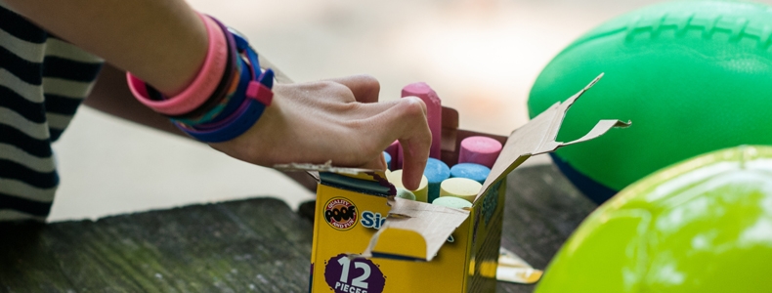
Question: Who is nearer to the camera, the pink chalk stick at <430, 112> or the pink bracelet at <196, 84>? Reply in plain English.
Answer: The closer one is the pink bracelet.

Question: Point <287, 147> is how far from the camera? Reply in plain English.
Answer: Close to 22.2 in.

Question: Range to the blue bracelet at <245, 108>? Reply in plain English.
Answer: Approximately 21.6 in.

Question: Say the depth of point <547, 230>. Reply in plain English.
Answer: That's 34.8 in.

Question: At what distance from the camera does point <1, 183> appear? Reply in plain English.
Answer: Maybe 31.0 in.

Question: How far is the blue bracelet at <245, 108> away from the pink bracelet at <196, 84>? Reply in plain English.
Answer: Looks like 1.1 in.

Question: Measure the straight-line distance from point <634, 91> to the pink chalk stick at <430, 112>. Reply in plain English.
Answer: That's roughly 6.3 in.

